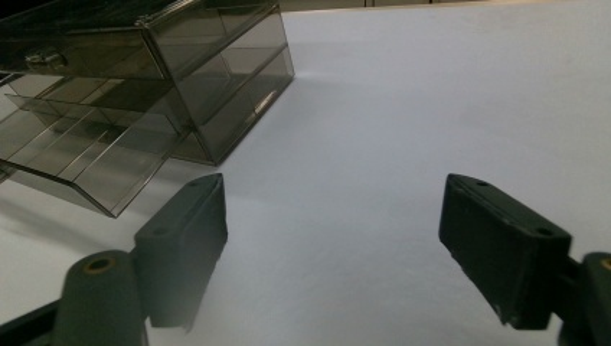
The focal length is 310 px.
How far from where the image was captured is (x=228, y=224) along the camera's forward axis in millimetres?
190

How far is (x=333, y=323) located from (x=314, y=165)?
103 millimetres

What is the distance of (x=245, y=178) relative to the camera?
0.714ft

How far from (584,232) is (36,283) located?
0.30 metres

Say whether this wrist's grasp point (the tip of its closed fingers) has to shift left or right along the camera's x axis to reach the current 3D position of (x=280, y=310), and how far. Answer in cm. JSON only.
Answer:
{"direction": "left", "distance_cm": 2.0}

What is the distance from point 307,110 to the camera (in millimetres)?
261

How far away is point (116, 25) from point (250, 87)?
0.10 metres

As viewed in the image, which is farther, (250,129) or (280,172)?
(250,129)

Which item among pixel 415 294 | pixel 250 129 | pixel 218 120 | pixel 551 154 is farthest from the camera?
pixel 250 129

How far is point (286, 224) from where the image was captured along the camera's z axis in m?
0.18

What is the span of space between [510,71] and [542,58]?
0.098 ft

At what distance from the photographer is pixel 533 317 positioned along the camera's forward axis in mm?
67

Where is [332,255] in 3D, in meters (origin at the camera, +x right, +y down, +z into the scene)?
(0.014, 0.043, 0.162)

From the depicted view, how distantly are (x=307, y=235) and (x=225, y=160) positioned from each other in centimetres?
9.7

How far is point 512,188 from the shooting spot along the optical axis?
0.550 feet

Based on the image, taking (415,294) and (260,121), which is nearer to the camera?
(415,294)

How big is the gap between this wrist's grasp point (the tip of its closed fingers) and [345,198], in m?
0.08

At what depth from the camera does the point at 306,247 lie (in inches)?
6.62

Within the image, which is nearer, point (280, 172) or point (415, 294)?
point (415, 294)

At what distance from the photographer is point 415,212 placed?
17.0cm

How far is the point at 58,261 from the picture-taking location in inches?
7.78

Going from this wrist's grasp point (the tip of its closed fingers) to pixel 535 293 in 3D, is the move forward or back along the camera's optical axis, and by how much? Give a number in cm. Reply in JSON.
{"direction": "back", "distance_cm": 4.7}

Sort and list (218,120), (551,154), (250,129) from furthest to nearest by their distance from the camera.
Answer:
(250,129), (218,120), (551,154)

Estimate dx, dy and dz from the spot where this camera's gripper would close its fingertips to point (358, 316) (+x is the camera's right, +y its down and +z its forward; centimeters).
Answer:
(1.5, 5.7, 2.6)

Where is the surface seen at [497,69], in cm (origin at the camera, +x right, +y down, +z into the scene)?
(15.3, -8.1, 24.7)

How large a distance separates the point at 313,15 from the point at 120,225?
352 millimetres

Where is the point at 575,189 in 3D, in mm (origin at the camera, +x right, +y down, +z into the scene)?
(140, 9, 161)
